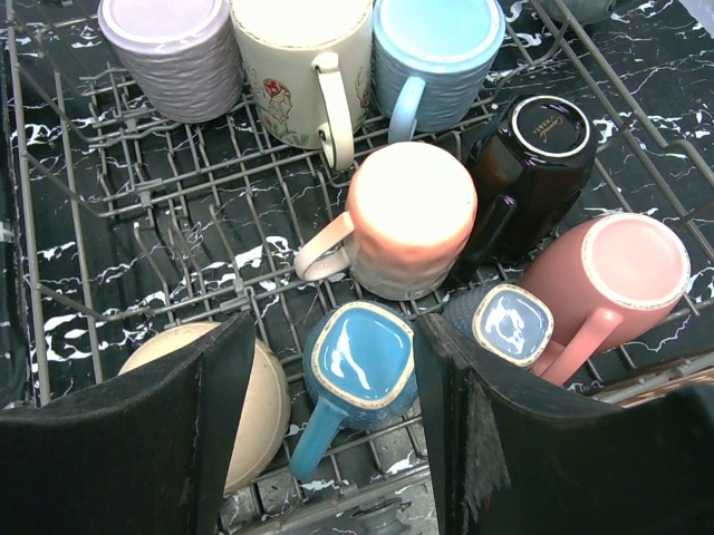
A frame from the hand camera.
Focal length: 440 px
If a visual-servo error is the cup's pixel position minus the pink mug seen at column 610, row 278's, does the x part of that error point right or left?
Answer: Left.
If the gripper were directly over the pink mug seen at column 610, row 278 but should be over the light blue mug seen at column 437, row 47, which way should it shift to correct the error, left or right?
Answer: Left.
For someone standing behind the camera and facing the same way, is the mauve mug seen at column 176, row 47 to their right or left of the cup?
Answer: Left.
Keeping the mauve mug seen at column 176, row 47 visible while masking the light blue mug seen at column 437, row 47, from which side of the image should a card slide in: right or left?
Answer: Right.
